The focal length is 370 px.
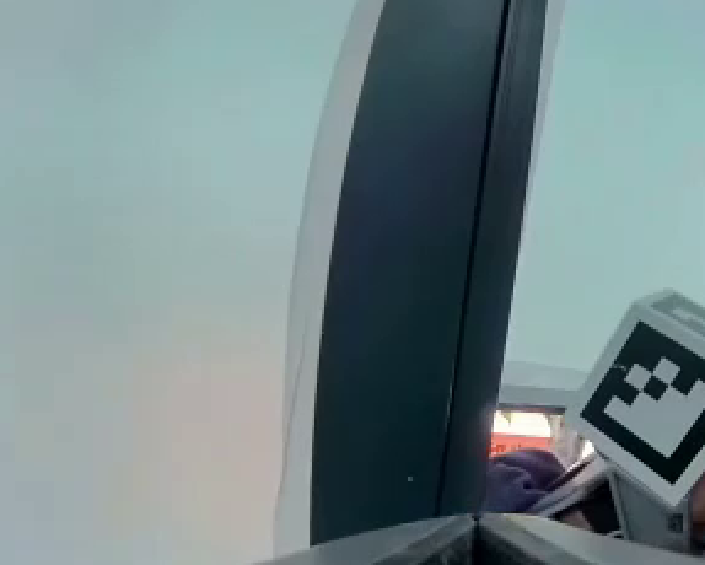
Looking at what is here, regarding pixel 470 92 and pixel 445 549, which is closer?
pixel 445 549

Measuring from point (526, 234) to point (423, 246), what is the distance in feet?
1.143

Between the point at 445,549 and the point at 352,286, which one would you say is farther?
the point at 352,286

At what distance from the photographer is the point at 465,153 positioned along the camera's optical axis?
203mm

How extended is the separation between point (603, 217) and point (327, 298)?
45.9 centimetres

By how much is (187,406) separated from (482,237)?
1.089ft

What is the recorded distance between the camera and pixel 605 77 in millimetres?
412

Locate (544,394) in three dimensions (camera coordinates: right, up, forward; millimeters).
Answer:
(304, -181, 525)

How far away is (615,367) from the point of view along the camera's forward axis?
0.125 m

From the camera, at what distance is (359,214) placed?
8.08 inches

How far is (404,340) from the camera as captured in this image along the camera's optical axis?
0.200 metres

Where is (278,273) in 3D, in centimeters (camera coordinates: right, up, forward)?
(-6.8, 0.8, 35.6)

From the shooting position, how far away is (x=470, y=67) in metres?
0.206

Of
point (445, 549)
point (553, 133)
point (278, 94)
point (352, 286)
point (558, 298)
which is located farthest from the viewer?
point (558, 298)

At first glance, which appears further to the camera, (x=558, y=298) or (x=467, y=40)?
(x=558, y=298)

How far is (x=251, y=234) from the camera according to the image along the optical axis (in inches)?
14.14

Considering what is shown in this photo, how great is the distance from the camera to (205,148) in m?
0.363

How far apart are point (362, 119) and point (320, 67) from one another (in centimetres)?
17.5

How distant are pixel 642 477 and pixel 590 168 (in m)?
0.473

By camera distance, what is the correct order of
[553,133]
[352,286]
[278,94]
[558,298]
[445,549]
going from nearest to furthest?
[445,549]
[352,286]
[278,94]
[553,133]
[558,298]

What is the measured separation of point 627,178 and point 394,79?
433mm

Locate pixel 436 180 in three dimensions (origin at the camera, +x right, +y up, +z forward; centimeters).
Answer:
(4.4, 5.8, 20.4)

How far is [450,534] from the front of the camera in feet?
0.271
